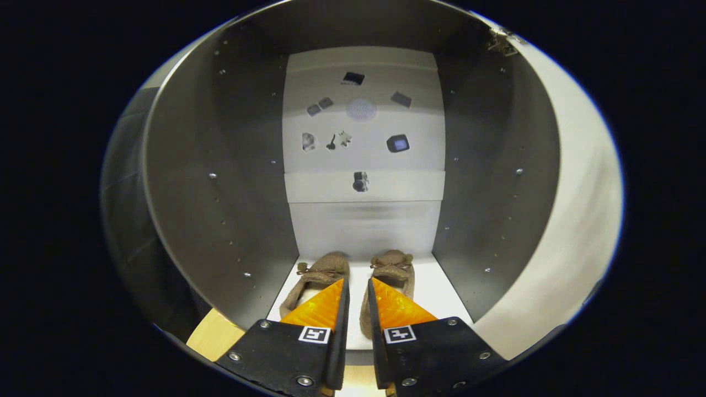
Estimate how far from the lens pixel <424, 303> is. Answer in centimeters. 27.0
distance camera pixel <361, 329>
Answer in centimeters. 21.3
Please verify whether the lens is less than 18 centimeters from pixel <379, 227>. nope
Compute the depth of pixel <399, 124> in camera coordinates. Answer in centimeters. 33.8
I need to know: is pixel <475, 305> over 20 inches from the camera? nope
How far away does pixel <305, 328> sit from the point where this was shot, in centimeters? 6.2
